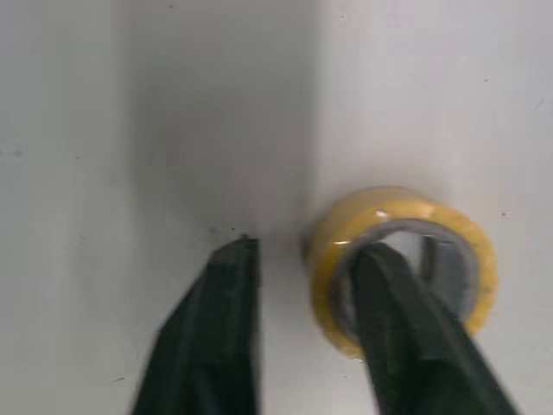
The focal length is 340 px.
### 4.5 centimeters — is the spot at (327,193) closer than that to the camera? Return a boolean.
false

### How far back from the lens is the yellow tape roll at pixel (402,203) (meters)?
0.083 meters

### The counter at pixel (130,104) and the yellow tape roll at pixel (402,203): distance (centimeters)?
7.4 centimeters

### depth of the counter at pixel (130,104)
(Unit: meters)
0.088 meters

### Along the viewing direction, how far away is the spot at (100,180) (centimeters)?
9.4 centimeters

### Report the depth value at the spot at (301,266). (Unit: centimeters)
10.2 centimeters

